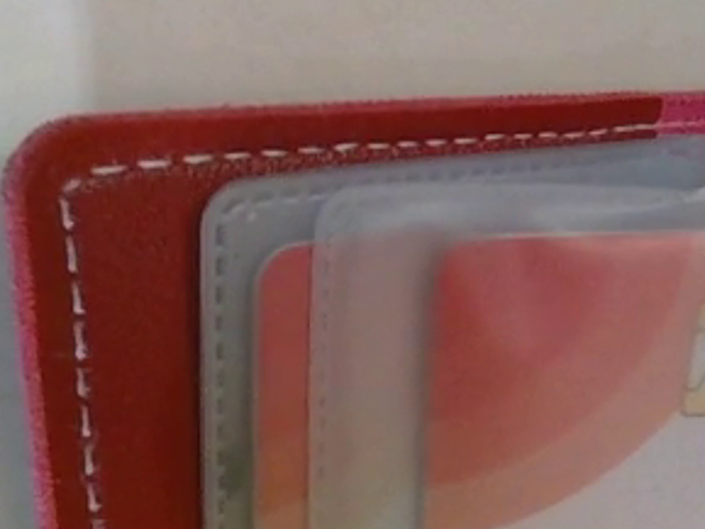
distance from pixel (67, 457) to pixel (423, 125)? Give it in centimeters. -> 3.7 cm.
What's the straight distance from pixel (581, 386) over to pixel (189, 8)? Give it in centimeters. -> 4.3 cm.
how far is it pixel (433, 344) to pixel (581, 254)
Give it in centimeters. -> 1.4 cm.
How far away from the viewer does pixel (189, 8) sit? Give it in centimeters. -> 6.8 cm.
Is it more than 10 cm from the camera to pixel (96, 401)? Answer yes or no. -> No.
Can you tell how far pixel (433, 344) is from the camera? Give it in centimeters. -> 7.6 cm.
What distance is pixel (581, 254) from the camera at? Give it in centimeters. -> 7.7 cm.
